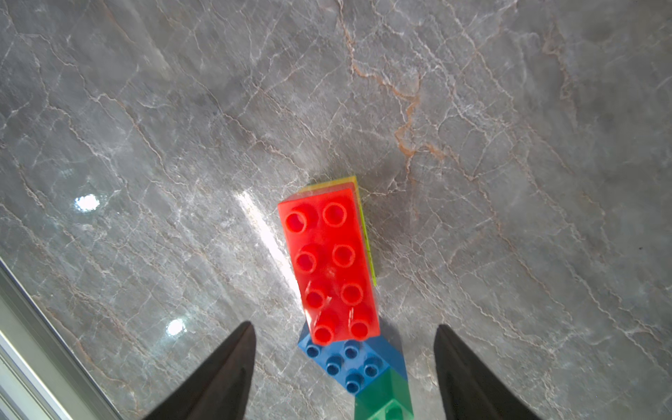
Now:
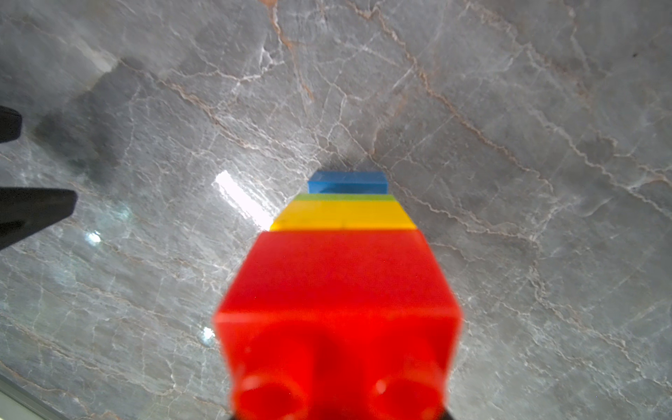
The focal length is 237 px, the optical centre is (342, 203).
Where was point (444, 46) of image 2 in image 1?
[516, 210]
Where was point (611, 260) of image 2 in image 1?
[606, 381]
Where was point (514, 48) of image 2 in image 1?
[563, 223]
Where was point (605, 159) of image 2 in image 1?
[612, 308]
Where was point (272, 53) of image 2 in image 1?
[399, 183]
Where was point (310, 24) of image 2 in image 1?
[430, 173]
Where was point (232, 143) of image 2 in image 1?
hidden
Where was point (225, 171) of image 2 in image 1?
hidden
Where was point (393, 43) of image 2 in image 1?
[483, 199]
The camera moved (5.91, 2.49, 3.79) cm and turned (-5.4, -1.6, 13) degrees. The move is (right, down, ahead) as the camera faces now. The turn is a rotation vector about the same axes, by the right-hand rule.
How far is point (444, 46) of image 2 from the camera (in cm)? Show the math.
Match in image 1: (516, 210)
Lens distortion: small, but non-square pixels can throw off triangulation
Depth by eye ≈ 9.0 cm
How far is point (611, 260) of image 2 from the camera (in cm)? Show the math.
Match in image 1: (606, 381)
Lens distortion: small, but non-square pixels can throw off triangulation
Depth by eye ≈ 11.3 cm
